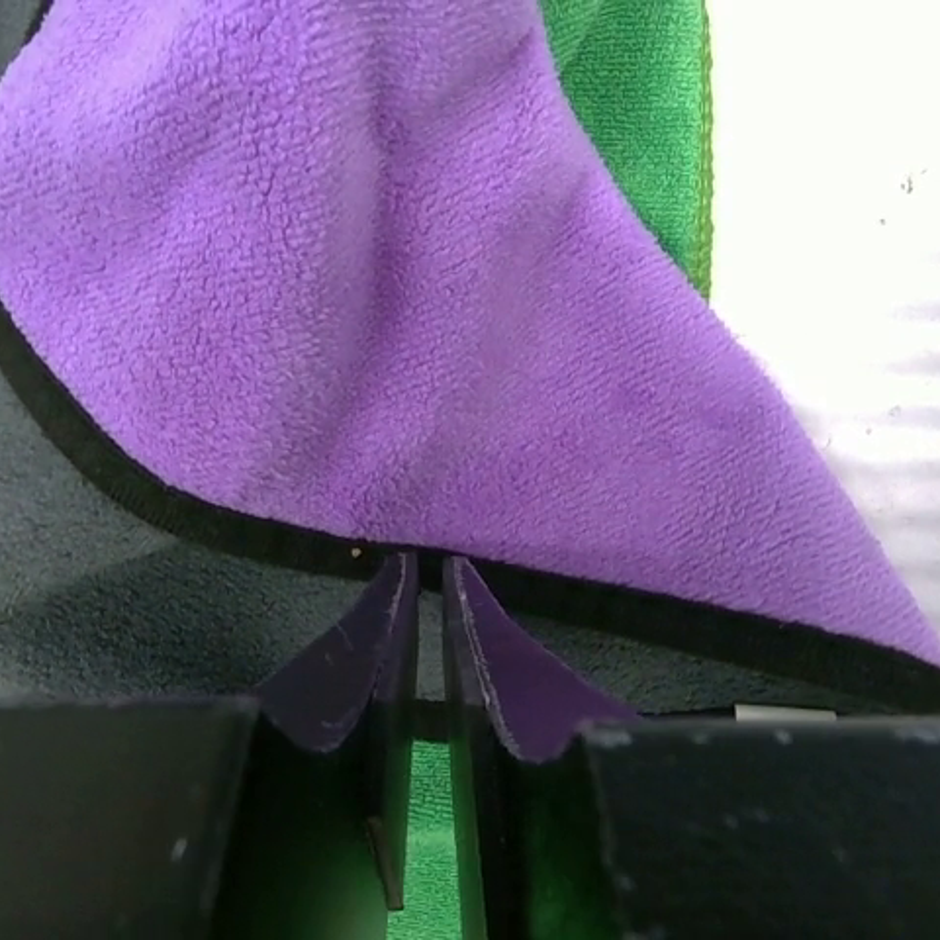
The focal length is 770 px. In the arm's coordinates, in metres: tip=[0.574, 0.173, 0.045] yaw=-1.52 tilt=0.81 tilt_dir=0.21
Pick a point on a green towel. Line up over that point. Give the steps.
Green towel: at (635, 57)
Where the gripper would land: (427, 574)
Gap right in the picture ≈ 0.039 m
Gap up in the picture ≈ 0.101 m
Picture right, in the arm's axes = (cos(yaw), sin(yaw)) = (cos(-1.52), sin(-1.52)) = (0.051, -0.999)
Picture up, in the arm's axes = (-sin(yaw), cos(yaw)) = (0.999, 0.051)
Move = gap right × picture right + gap up × picture up = 0.039 × (0.051, -0.999) + 0.101 × (0.999, 0.051) = (0.103, -0.034) m
Goal = tip + move = (0.574, 0.173) + (0.103, -0.034) = (0.677, 0.139) m
Length of the move = √(0.103² + (-0.034)²) = 0.108 m
Lined up already (within 0.02 m)? 0.108 ≥ 0.02, so no
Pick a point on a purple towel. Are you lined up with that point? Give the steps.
Purple towel: at (322, 245)
Where the gripper would land: (427, 574)
Gap right in the picture ≈ -0.014 m
Gap up in the picture ≈ 0.059 m
Picture right, in the arm's axes = (cos(yaw), sin(yaw)) = (cos(-1.52), sin(-1.52)) = (0.051, -0.999)
Picture up, in the arm's axes = (-sin(yaw), cos(yaw)) = (0.999, 0.051)
Move = gap right × picture right + gap up × picture up = -0.014 × (0.051, -0.999) + 0.059 × (0.999, 0.051) = (0.058, 0.017) m
Goal = tip + move = (0.574, 0.173) + (0.058, 0.017) = (0.632, 0.190) m
Length of the move = √(0.058² + 0.017²) = 0.060 m
Lined up (within 0.02 m)? 0.060 ≥ 0.02, so no
